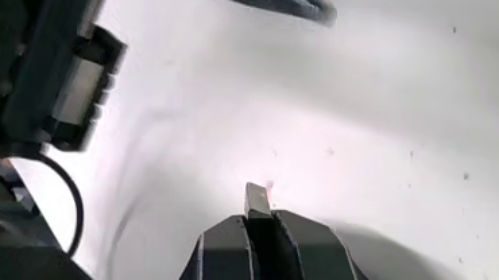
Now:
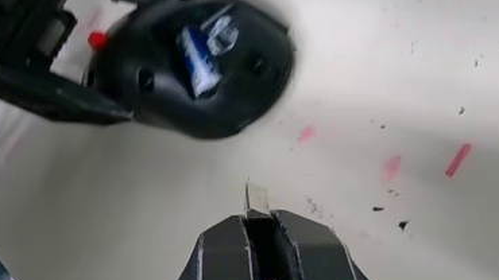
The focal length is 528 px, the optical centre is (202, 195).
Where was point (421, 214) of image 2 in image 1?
out of view
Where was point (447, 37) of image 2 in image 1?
out of view
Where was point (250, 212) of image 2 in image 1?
on the gripper
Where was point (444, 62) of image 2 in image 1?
out of view
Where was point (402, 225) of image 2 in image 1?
out of view
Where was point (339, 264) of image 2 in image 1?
on the gripper
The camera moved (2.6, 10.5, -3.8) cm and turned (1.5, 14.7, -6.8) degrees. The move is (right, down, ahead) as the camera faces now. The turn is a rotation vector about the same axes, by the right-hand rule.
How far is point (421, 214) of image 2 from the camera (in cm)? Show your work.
In image 1: out of view, so can't triangulate
Depth ≈ 15.8 cm
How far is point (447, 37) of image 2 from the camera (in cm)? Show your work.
In image 1: out of view, so can't triangulate
Depth ≈ 17.4 cm
